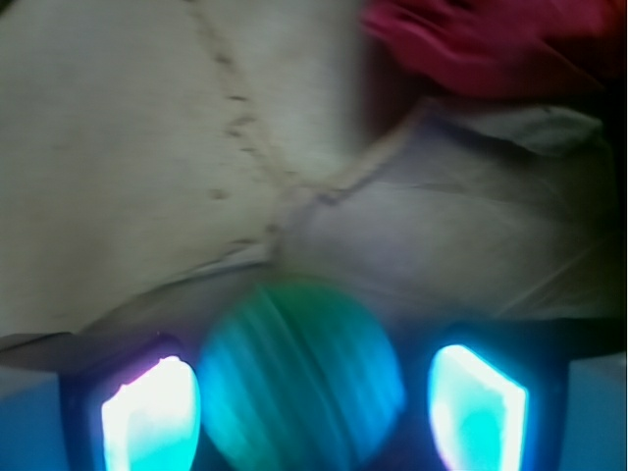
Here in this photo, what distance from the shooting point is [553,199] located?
0.252 feet

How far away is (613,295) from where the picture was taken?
7.8 centimetres

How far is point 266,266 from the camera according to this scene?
88 mm

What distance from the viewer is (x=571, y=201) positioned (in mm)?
76

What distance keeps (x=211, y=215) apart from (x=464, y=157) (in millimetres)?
66

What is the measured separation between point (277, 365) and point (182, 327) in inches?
1.46

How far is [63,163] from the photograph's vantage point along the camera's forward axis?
86mm

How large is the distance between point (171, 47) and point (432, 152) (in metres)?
0.072

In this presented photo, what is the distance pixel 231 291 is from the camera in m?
0.089

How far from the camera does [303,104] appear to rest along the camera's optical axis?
8.3cm

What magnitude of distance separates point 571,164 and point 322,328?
0.074 metres

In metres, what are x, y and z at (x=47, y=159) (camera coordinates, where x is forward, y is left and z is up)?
(0.086, 0.071, 0.023)

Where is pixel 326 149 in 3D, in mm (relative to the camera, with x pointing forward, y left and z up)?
(84, -7, 24)

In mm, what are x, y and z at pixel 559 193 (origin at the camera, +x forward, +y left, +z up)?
(76, -65, 12)

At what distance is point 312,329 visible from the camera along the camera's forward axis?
6.9cm

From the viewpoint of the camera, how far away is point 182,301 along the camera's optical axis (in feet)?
0.297

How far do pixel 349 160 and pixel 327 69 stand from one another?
0.024m

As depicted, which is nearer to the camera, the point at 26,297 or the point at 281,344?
the point at 281,344

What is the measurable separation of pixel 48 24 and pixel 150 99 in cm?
3.8
